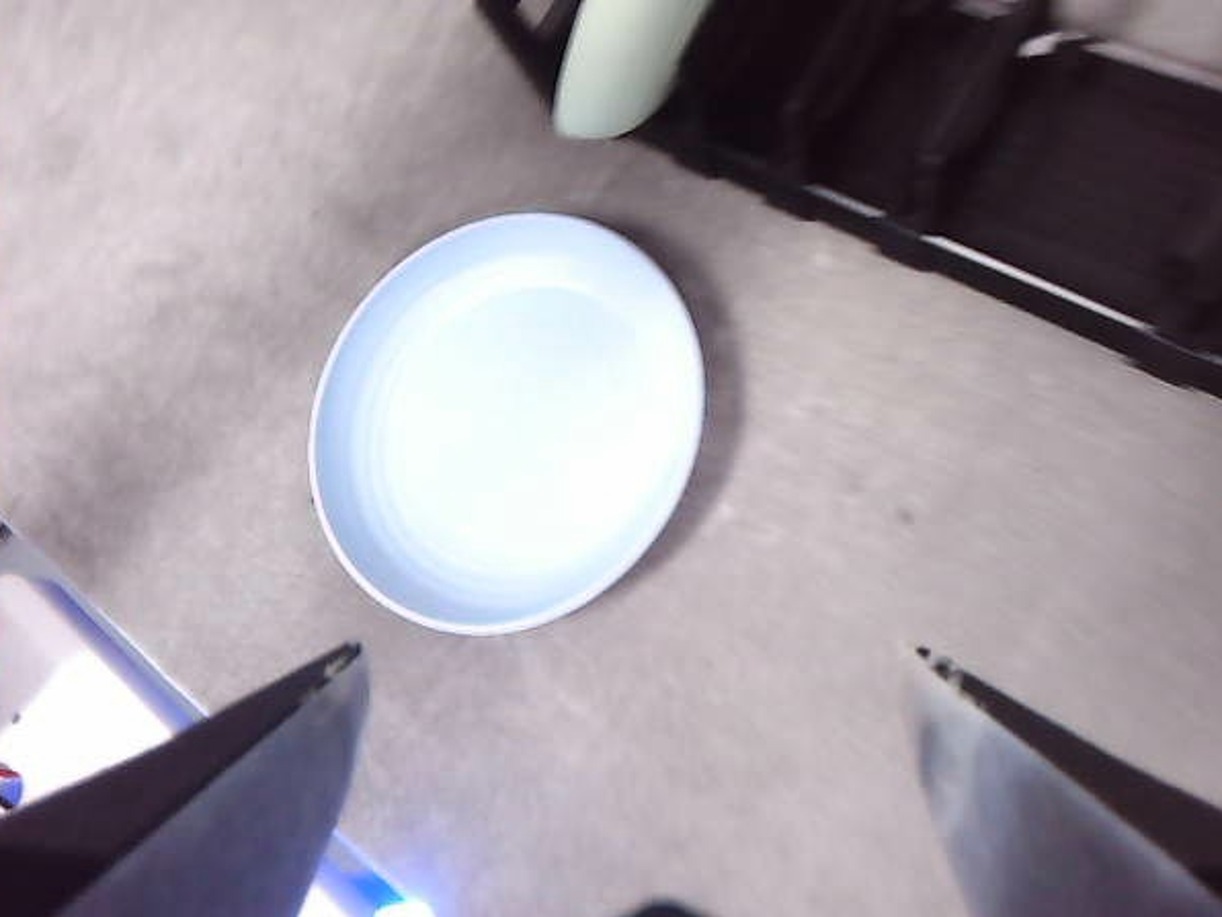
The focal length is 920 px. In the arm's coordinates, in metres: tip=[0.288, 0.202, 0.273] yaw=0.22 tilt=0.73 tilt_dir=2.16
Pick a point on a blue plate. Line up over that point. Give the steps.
Blue plate: pixel (507, 421)
Where the gripper would land: (843, 737)
Offset right in the image ≈ -0.151 m
Offset up in the image ≈ 0.145 m
Image right, in the arm's axes = (cos(yaw), sin(yaw)) = (cos(0.22), sin(0.22)) = (0.976, 0.218)
Image up, in the arm's axes = (-sin(yaw), cos(yaw)) = (-0.218, 0.976)
Move = offset right × image right + offset up × image up = -0.151 × (0.976, 0.218) + 0.145 × (-0.218, 0.976) = (-0.179, 0.109) m
Goal = tip + move = (0.288, 0.202) + (-0.179, 0.109) = (0.109, 0.311) m
Length of the move = √((-0.179)² + 0.109²) = 0.210 m
Lined up to begin with (within 0.02 m)? 0.210 ≥ 0.02, so no
